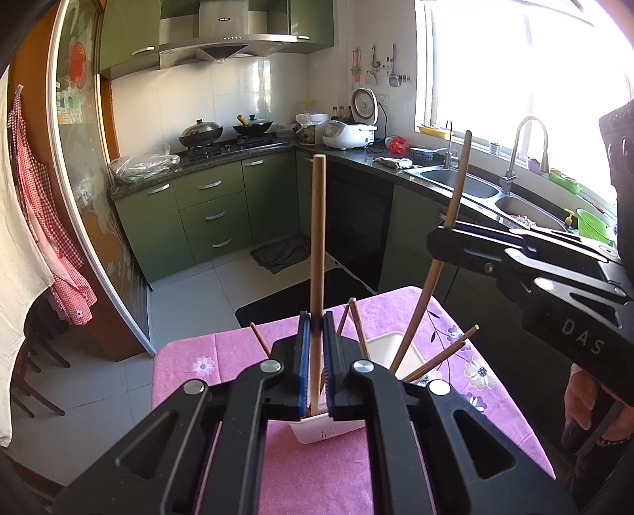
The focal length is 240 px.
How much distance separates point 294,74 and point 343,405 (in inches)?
94.12

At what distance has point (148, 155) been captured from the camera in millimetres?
1206

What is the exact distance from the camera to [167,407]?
54mm

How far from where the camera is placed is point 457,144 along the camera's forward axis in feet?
3.633

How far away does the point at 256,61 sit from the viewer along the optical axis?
150.3 cm

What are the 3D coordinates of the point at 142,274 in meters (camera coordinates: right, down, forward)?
(-1.279, 0.112, 1.488)

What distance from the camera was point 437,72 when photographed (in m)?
1.091

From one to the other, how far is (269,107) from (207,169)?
929mm

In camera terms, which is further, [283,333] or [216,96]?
[216,96]

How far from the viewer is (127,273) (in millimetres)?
1133

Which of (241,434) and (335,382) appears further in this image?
(335,382)

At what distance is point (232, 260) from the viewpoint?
1823mm

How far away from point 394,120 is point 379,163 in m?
0.604

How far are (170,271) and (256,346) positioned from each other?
1472 millimetres

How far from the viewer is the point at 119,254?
3.514ft

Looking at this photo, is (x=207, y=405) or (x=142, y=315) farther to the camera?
(x=142, y=315)

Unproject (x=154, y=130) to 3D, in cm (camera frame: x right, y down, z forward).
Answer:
(-122.6, -99.0, 137.0)

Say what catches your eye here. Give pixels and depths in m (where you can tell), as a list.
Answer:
- white utensil basket [390, 345]: 0.242 m
- upright wooden chopstick [318, 238]
- pink-clothed worktop [317, 468]: 0.239 m
